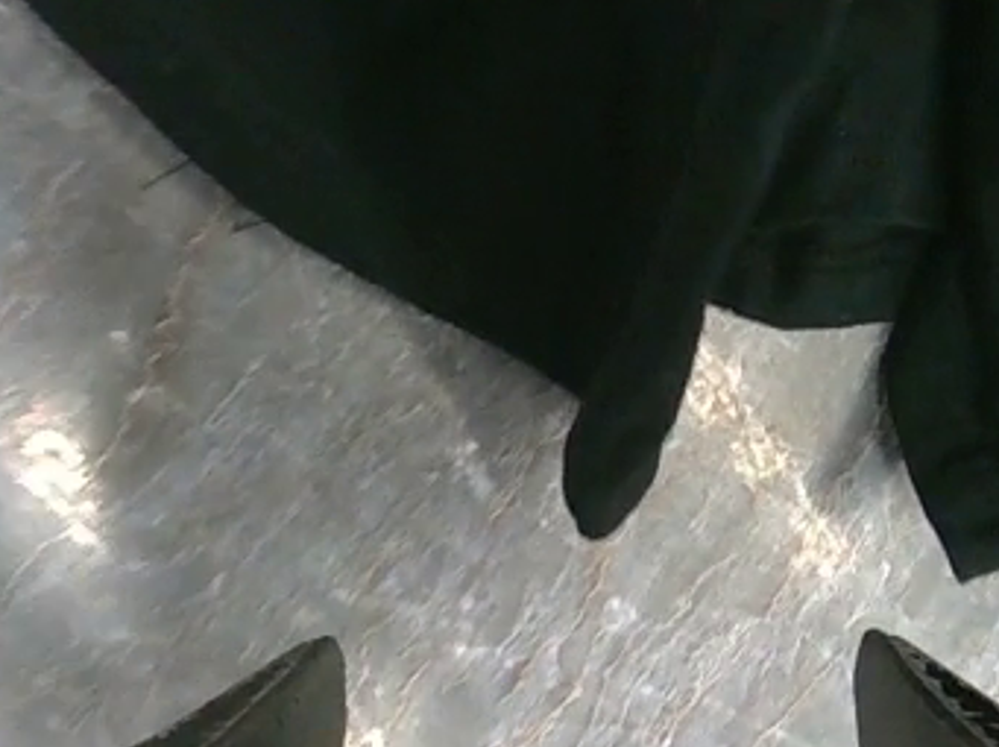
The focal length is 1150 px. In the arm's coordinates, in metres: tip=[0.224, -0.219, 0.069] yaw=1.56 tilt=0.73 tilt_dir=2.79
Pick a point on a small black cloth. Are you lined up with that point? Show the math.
Small black cloth: at (988, 86)
Going straight down, the gripper lands at: (510, 567)
Gap right in the image ~ 0.077 m
Gap up in the image ~ 0.081 m
Image right, in the arm's axes = (cos(yaw), sin(yaw)) = (cos(1.56), sin(1.56)) = (0.011, 1.000)
Image up, in the arm's axes = (-sin(yaw), cos(yaw)) = (-1.000, 0.011)
Move = gap right * image right + gap up * image up = 0.077 * (0.011, 1.000) + 0.081 * (-1.000, 0.011) = (-0.080, 0.078) m
Target = tip + move = (0.224, -0.219) + (-0.080, 0.078) = (0.144, -0.141) m
Length of the move = sqrt((-0.080)**2 + 0.078**2) = 0.112 m
Lined up (within 0.02 m)? 0.112 >= 0.02, so no
